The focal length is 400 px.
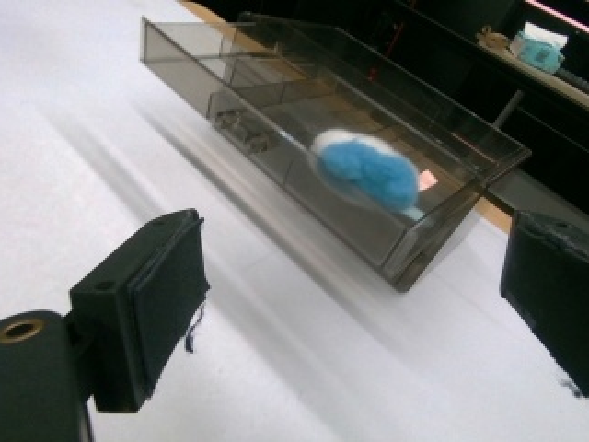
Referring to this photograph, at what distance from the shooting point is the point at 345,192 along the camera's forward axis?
0.20m

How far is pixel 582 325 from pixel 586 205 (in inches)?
67.88

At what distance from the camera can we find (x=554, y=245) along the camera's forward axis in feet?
0.26

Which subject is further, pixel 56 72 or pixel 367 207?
pixel 56 72

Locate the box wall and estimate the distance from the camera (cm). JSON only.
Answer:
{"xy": [300, 185], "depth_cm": 21.8}

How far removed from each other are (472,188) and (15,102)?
1.076 feet

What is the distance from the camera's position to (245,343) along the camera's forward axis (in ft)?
0.72

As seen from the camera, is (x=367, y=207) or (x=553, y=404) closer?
(x=367, y=207)

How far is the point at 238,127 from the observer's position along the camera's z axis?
0.23 metres

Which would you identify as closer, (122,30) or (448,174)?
(448,174)

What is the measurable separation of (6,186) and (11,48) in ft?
0.60

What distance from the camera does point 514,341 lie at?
29.3 centimetres

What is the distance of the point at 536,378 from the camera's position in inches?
10.67

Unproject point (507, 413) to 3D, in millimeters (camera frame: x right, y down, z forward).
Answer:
(133, 120, 240)

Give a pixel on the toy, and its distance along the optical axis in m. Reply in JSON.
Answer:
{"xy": [365, 172], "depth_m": 0.196}

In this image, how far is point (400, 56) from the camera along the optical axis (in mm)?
1699

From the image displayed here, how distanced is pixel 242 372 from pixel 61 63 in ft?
1.07

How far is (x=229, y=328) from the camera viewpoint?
22.3cm

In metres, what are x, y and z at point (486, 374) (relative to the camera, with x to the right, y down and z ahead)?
(0.129, 0.103, 0.258)
